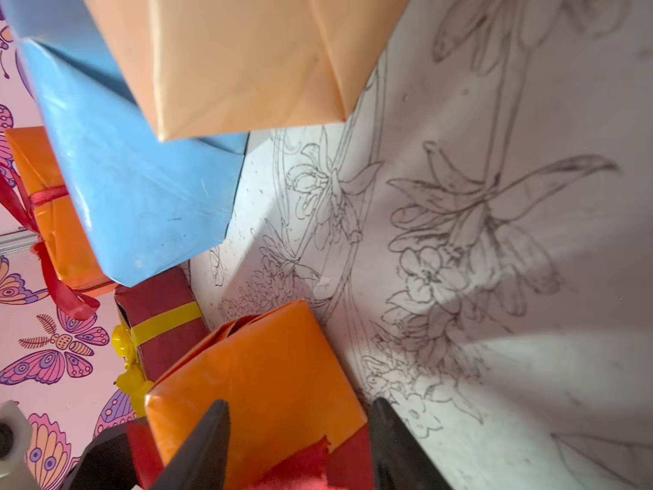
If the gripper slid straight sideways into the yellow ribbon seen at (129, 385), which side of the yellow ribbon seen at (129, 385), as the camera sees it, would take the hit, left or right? right
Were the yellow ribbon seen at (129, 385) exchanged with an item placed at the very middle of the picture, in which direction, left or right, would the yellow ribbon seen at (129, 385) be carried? right
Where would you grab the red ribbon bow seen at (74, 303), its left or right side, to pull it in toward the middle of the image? right
